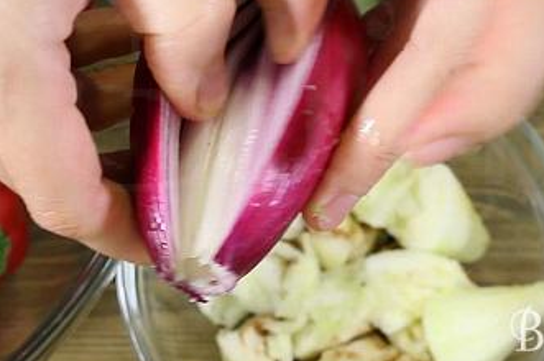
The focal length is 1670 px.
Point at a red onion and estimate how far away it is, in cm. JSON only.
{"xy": [244, 151], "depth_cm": 50.6}
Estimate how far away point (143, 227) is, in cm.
50.1
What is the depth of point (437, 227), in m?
0.632
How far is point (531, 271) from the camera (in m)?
0.652
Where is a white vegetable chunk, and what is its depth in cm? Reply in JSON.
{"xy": [426, 212], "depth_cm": 63.2}
